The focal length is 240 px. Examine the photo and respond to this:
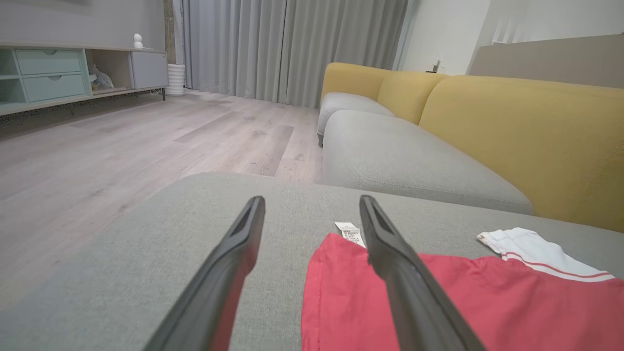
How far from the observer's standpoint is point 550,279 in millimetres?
274

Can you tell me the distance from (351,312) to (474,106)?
47.67 inches

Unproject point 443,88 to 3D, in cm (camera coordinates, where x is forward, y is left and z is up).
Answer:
(136.2, -76.7, 56.5)

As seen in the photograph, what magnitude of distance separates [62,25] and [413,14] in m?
3.466

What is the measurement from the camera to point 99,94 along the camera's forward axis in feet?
5.648

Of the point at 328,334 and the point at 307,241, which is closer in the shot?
the point at 328,334

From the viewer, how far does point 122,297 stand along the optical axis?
20.7 cm

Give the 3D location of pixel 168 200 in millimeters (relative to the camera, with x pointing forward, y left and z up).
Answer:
(364, 220, -22)

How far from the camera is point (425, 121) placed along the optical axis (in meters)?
1.510

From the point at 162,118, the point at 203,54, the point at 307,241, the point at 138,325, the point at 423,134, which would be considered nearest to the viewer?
the point at 138,325

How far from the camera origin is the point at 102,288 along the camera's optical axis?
21.4 centimetres

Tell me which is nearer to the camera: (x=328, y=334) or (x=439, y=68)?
(x=328, y=334)

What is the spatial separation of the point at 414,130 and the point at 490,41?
3.278 ft

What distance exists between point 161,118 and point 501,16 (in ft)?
8.502

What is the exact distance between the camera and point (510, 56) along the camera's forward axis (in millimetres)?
1261

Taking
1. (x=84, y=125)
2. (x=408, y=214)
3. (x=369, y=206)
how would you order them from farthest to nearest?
(x=84, y=125), (x=408, y=214), (x=369, y=206)

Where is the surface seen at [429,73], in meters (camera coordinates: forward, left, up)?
(1.673, -0.838, 0.801)

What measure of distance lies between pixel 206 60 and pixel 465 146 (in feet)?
11.658

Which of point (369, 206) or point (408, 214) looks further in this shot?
point (408, 214)

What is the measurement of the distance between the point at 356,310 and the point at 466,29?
7.379 ft

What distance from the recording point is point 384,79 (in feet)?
8.425

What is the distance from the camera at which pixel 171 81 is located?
273.0cm

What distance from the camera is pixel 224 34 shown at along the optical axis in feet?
10.566
